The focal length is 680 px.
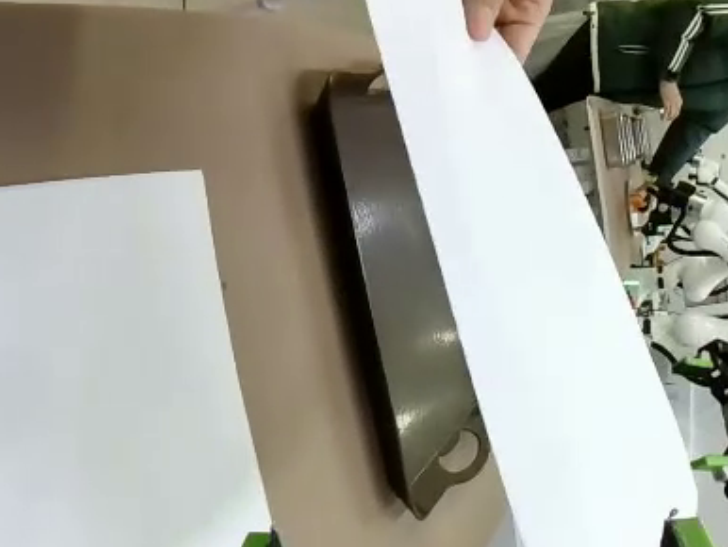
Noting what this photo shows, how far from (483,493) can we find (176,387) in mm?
516

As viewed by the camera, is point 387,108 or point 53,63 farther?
point 387,108

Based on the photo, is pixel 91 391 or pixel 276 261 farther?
pixel 276 261

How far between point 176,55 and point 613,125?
6.035 ft

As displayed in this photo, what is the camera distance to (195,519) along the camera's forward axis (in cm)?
38.0

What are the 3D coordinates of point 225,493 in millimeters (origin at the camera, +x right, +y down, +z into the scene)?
(-90, 136, 407)

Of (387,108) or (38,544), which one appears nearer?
(38,544)

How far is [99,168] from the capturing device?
353 millimetres

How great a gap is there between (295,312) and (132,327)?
158 millimetres

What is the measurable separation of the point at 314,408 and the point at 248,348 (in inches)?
3.42

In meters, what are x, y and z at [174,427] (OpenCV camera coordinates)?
(-0.111, 0.086, 0.378)

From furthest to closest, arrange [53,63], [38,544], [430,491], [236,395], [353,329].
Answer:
[430,491]
[353,329]
[236,395]
[53,63]
[38,544]

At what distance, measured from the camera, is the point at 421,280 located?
68.4 centimetres

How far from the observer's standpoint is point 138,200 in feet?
1.234

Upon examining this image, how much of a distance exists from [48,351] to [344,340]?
28.2 centimetres

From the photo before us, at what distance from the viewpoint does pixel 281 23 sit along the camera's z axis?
20.48 inches

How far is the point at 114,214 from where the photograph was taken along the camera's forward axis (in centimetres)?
35.8

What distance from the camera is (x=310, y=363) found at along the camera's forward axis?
509 millimetres

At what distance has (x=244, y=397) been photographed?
1.434 feet

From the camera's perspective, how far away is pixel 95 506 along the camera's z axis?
0.319 meters

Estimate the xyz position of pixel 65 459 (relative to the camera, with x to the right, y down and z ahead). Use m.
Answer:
(-0.151, 0.088, 0.309)

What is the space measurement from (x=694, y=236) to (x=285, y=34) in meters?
1.871

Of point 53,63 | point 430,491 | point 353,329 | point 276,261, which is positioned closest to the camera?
point 53,63
